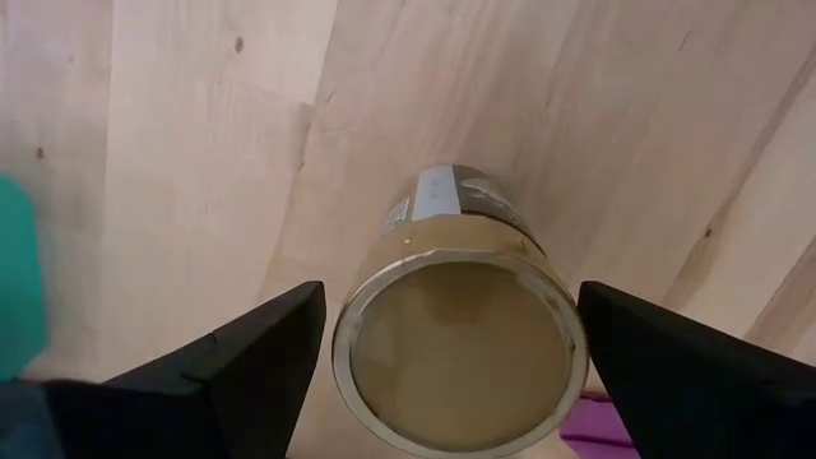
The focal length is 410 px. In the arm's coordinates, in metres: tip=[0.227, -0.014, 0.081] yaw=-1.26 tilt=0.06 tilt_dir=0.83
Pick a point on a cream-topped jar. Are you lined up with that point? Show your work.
Cream-topped jar: at (460, 334)
Going straight down, the gripper lands at: (449, 305)
Offset right in the image ≈ 0.002 m
Offset up in the image ≈ 0.003 m
Image right, in the arm's axes = (cos(yaw), sin(yaw)) = (cos(-1.26), sin(-1.26)) = (0.306, -0.952)
Image up, in the arm's axes = (-sin(yaw), cos(yaw)) = (0.952, 0.306)
Move = offset right × image right + offset up × image up = 0.002 × (0.306, -0.952) + 0.003 × (0.952, 0.306) = (0.003, -0.001) m
Goal = tip + move = (0.227, -0.014) + (0.003, -0.001) = (0.230, -0.015) m
Length of the move = √(0.003² + (-0.001)²) = 0.003 m
Lined up (within 0.02 m)? 0.003 < 0.02, so yes
